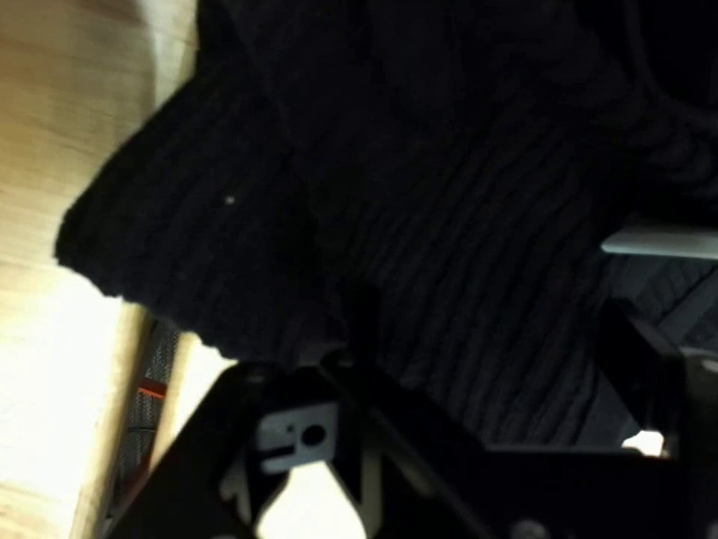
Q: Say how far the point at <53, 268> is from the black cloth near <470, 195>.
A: Roughly 136 millimetres in a straight line.
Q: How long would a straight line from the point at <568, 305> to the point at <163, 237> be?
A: Roughly 112 millimetres in a straight line.
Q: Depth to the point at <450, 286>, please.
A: Its depth is about 155 millimetres.
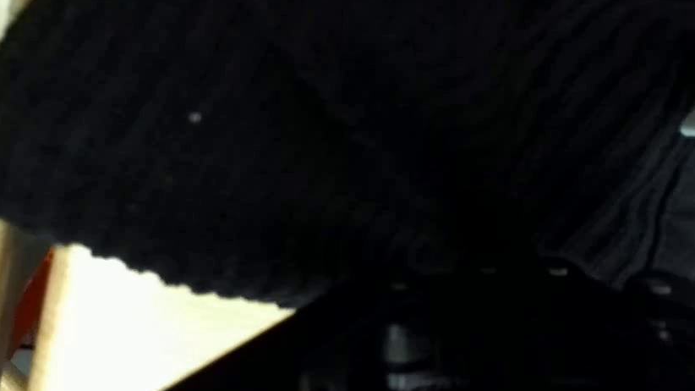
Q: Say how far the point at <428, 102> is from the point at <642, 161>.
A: Roughly 58 millimetres in a straight line.
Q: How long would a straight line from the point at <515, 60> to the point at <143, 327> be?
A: Roughly 140 millimetres in a straight line.
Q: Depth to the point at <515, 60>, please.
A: Its depth is about 141 millimetres.
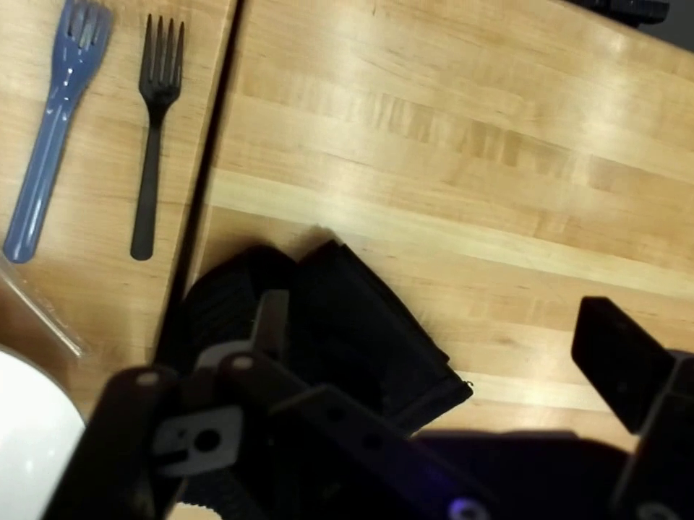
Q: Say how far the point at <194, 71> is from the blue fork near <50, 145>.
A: Roughly 100 millimetres in a straight line.
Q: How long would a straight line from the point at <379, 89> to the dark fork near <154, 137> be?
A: Roughly 158 millimetres in a straight line.
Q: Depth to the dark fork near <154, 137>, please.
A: Its depth is about 342 millimetres.
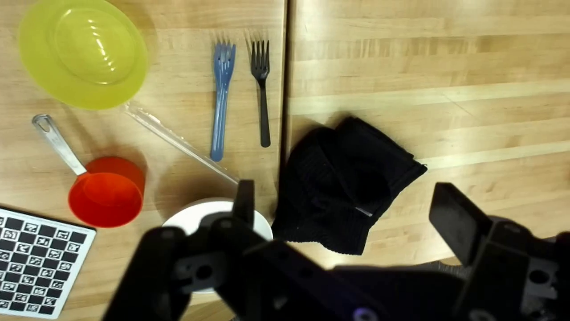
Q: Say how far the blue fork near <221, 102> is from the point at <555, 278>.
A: Roughly 392 millimetres in a straight line.
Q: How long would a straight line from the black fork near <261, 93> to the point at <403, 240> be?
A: Roughly 462 millimetres in a straight line.
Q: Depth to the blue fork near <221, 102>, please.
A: Its depth is about 440 millimetres.
